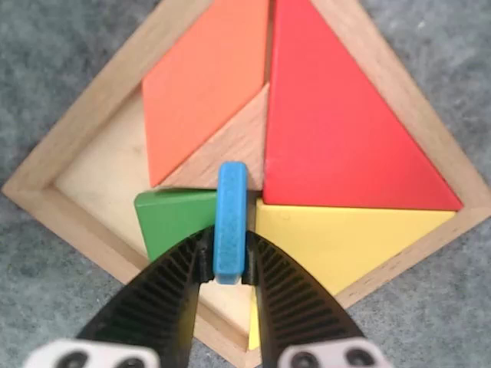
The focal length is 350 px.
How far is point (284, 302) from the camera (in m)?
0.091
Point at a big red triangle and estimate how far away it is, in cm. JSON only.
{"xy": [329, 130], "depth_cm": 10.7}
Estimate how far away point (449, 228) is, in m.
0.121
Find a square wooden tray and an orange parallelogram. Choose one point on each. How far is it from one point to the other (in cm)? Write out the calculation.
Square wooden tray: pixel (108, 92), depth ~ 10.5 cm
Orange parallelogram: pixel (204, 85), depth ~ 10.2 cm
Offset across the image ~ 2.9 cm
Depth offset = 10.5 - 10.2 = 0.3 cm
Distance = sqrt(offset across the image**2 + depth offset**2) = sqrt(2.9**2 + 0.3**2) = 2.9 cm
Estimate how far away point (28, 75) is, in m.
0.108
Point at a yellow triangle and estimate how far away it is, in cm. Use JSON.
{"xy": [337, 244], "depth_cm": 12.3}
